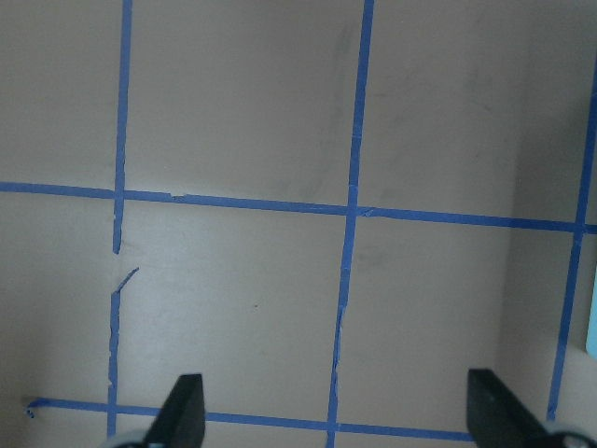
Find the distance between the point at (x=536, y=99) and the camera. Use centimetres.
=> 43.8 centimetres
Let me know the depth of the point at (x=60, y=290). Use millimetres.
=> 467 millimetres
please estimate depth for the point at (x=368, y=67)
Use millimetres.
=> 438 millimetres
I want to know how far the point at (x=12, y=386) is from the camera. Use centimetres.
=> 48.0 centimetres
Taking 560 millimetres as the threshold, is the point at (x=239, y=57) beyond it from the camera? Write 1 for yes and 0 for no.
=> 0
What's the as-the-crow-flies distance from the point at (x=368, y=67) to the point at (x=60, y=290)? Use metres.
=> 0.405 metres
